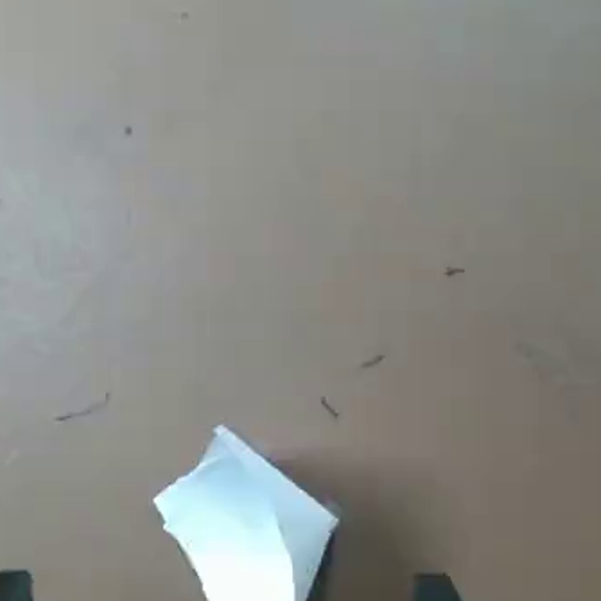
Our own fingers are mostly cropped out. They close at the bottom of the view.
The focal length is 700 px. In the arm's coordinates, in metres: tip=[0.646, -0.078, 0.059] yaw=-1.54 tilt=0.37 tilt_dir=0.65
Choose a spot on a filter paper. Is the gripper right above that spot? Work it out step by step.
Filter paper: at (253, 564)
Going straight down, the gripper lands at: (256, 569)
Error right in the image ≈ -0.001 m
Error up in the image ≈ 0.001 m
Image right, in the arm's axes = (cos(yaw), sin(yaw)) = (cos(-1.54), sin(-1.54)) = (0.031, -1.000)
Image up, in the arm's axes = (-sin(yaw), cos(yaw)) = (1.000, 0.031)
Move = error right * image right + error up * image up = -0.001 * (0.031, -1.000) + 0.001 * (1.000, 0.031) = (0.001, 0.001) m
Target = tip + move = (0.646, -0.078) + (0.001, 0.001) = (0.647, -0.077) m
Distance to move = sqrt(0.001^2 + 0.001^2) = 0.001 m
Lined up (within 0.02 m)? 0.001 < 0.02, so yes
